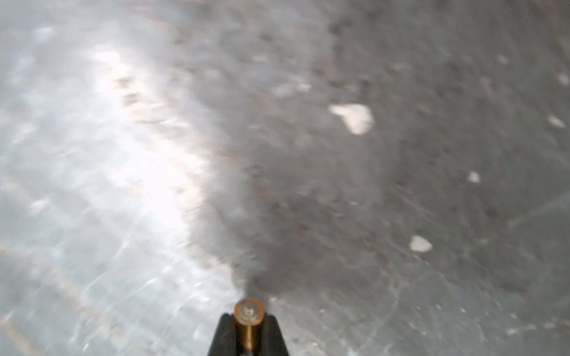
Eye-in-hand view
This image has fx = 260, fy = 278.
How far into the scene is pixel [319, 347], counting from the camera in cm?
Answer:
Approx. 11.8 cm
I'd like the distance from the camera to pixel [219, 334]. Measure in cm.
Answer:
Approx. 8.0 cm
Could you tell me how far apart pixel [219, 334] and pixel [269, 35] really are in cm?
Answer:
Approx. 8.7 cm
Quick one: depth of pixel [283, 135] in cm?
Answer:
Approx. 8.7 cm
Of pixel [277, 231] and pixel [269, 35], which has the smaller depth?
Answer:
Pixel [269, 35]
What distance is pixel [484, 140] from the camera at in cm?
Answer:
Approx. 9.2 cm
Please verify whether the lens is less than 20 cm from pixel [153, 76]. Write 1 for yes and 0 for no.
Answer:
1
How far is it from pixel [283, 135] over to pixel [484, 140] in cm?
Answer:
Approx. 6.4 cm
